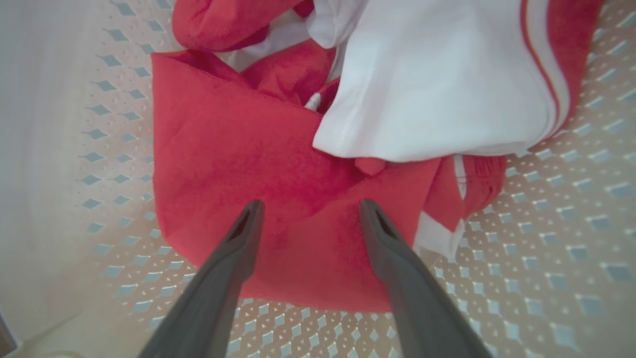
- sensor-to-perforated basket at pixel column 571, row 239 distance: 3 in.
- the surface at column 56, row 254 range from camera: 4 in.
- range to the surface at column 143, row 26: 5 in.
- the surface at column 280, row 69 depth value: 5 in.
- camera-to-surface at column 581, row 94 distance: 4 in.
